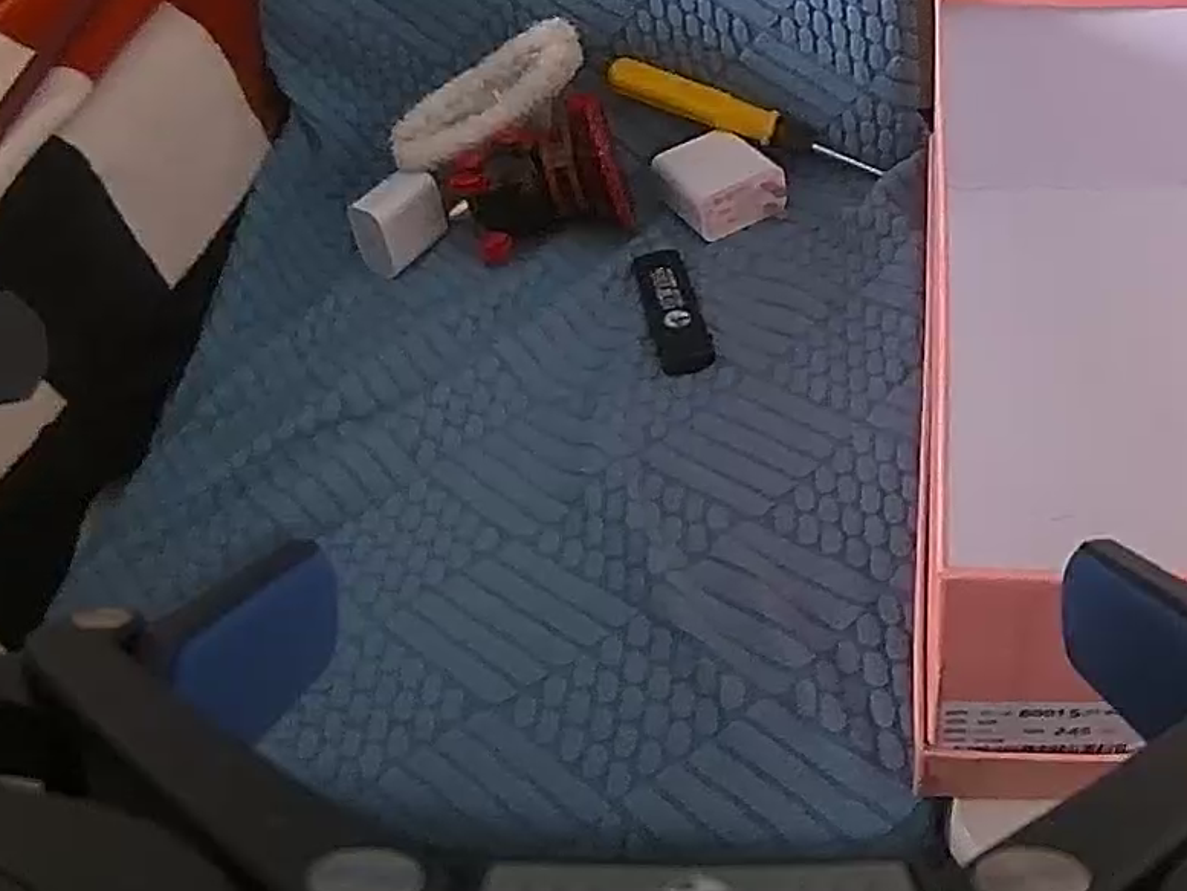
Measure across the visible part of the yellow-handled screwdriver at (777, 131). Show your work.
Actual span ≈ 14.5 cm
Endpoints: (607, 69), (881, 170)
Span in the image = √((881 − 607)² + (170 − 69)²) = 292 px
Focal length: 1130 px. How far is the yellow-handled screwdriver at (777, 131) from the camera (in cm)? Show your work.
Distance from the camera = focal length × actual span ÷ span in the image = 1130 × 14.5 ÷ 292 = 56.1 cm
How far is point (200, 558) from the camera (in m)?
0.446
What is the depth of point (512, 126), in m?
0.538
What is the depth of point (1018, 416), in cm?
43.1
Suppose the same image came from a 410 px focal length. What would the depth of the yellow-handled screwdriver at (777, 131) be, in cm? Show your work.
Distance from the camera = focal length × actual span ÷ span in the image = 410 × 14.5 ÷ 292 = 20.4 cm
